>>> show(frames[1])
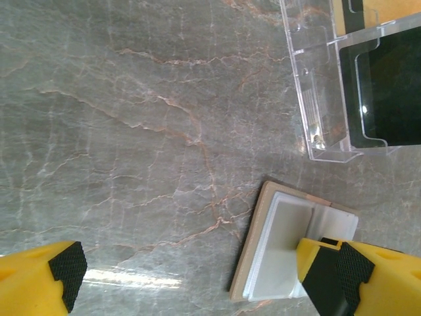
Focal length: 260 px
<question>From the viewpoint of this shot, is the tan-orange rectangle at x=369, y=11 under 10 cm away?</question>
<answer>no</answer>
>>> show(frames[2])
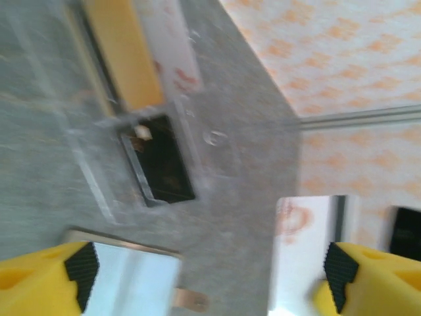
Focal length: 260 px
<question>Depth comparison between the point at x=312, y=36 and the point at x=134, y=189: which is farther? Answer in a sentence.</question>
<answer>Of the two, the point at x=312, y=36 and the point at x=134, y=189, the farther is the point at x=312, y=36.</answer>
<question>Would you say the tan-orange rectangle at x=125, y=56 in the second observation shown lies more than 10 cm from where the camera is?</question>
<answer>yes</answer>
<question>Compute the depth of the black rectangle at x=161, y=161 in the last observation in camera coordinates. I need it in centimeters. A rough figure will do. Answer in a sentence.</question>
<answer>Judging by eye, the black rectangle at x=161, y=161 in the last observation is 24 cm from the camera.</answer>
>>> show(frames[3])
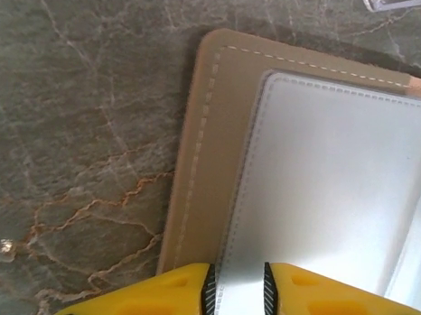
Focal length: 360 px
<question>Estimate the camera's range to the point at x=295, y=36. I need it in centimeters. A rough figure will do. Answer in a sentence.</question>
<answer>The point at x=295, y=36 lies at roughly 8 cm from the camera.</answer>
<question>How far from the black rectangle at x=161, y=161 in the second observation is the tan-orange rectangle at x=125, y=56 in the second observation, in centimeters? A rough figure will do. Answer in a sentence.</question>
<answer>Taking depth into account, the tan-orange rectangle at x=125, y=56 in the second observation and the black rectangle at x=161, y=161 in the second observation are 9 cm apart.</answer>
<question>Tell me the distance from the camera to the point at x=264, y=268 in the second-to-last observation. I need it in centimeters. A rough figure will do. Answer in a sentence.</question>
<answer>Seen from the camera, the point at x=264, y=268 in the second-to-last observation lies at a depth of 55 cm.</answer>
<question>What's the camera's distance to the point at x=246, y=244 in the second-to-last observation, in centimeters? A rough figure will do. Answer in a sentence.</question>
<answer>Measured from the camera, the point at x=246, y=244 in the second-to-last observation is 48 cm away.</answer>
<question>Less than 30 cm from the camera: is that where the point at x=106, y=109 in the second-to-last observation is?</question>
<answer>yes</answer>
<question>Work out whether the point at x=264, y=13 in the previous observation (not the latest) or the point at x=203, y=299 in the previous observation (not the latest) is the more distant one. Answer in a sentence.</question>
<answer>Between the point at x=264, y=13 in the previous observation (not the latest) and the point at x=203, y=299 in the previous observation (not the latest), the greater distance from the camera belongs to the point at x=264, y=13 in the previous observation (not the latest).</answer>
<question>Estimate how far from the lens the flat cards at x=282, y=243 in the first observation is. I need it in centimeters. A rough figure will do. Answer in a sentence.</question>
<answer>The distance between the lens and the flat cards at x=282, y=243 in the first observation is 23 cm.</answer>
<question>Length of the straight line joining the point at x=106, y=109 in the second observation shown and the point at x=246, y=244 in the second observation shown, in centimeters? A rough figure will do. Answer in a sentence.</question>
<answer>The direct distance between the point at x=106, y=109 in the second observation shown and the point at x=246, y=244 in the second observation shown works out to 37 cm.</answer>
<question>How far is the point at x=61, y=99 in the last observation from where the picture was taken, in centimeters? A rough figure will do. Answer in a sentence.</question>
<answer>The point at x=61, y=99 in the last observation lies at roughly 8 cm from the camera.</answer>
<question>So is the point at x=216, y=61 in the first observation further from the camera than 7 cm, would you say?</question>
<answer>yes</answer>
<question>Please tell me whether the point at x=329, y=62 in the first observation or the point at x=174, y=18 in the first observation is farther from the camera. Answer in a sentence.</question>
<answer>Of the point at x=329, y=62 in the first observation and the point at x=174, y=18 in the first observation, the camera is farther from the point at x=329, y=62 in the first observation.</answer>
